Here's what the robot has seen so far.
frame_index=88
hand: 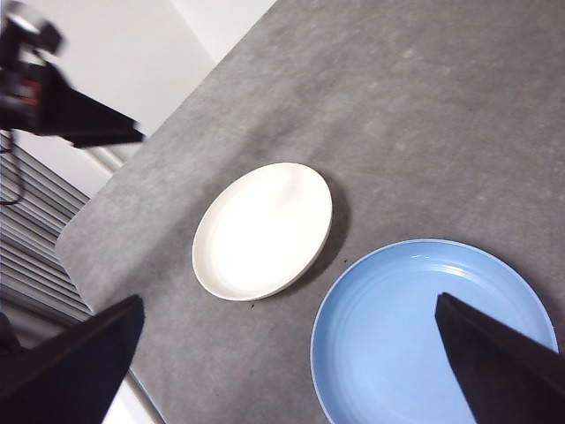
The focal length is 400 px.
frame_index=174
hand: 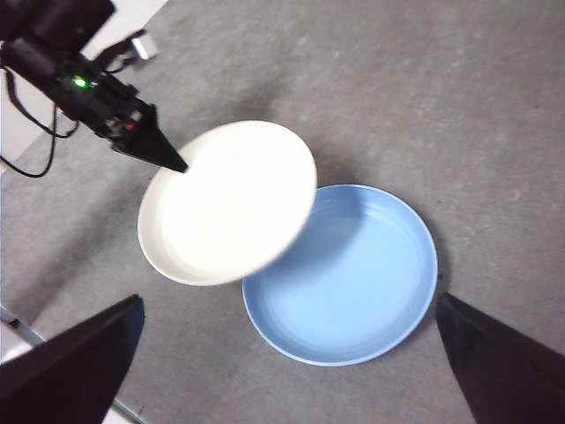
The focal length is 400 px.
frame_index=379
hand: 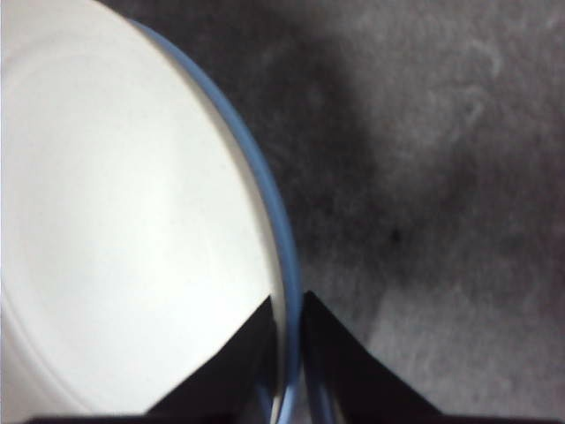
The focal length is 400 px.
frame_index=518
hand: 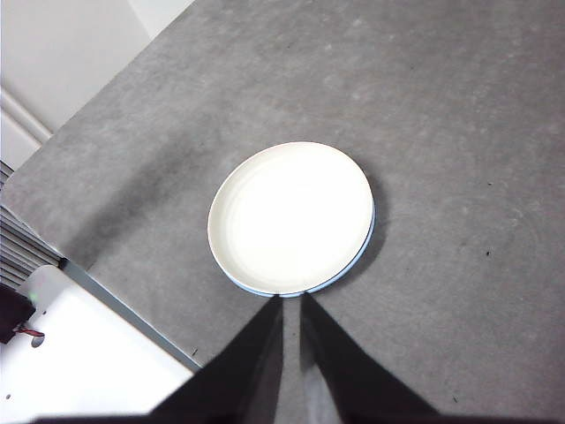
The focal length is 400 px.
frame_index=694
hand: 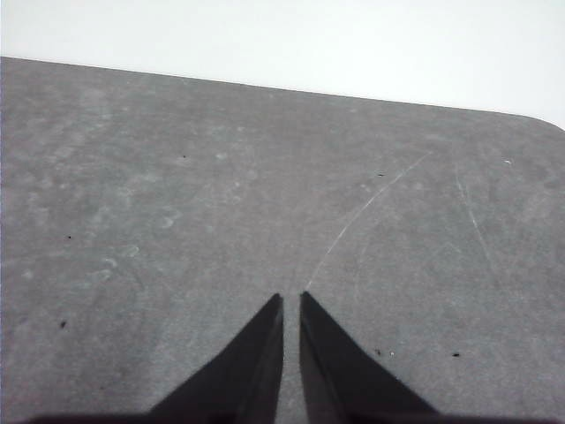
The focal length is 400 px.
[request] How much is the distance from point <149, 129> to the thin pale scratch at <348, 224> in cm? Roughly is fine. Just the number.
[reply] 28
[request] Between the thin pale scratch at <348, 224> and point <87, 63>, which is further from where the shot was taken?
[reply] point <87, 63>
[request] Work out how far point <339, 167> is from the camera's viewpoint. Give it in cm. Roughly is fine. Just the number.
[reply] 46
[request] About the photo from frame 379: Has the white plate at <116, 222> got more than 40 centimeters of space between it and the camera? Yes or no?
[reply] No
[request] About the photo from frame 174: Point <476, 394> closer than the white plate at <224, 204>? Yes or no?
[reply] Yes
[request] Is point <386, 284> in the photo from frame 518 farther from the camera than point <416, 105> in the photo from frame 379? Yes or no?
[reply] Yes
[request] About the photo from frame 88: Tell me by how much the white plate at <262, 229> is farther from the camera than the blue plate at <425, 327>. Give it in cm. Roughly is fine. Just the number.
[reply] 16
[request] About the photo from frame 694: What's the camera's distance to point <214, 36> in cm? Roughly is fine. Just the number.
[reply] 62
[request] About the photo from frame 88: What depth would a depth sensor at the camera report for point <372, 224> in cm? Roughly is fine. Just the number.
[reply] 45
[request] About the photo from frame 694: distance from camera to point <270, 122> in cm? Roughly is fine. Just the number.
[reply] 55
